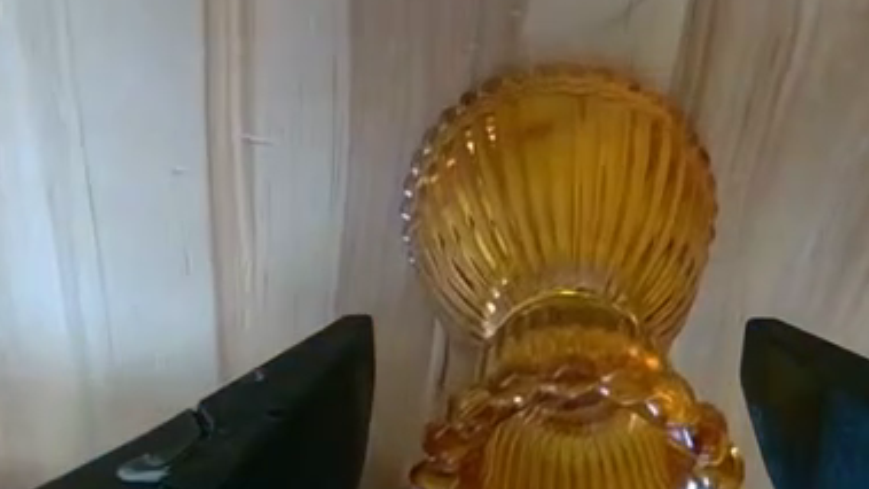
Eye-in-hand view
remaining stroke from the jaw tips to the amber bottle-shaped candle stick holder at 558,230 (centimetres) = 3
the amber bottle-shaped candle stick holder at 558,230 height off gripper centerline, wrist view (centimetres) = up by 1
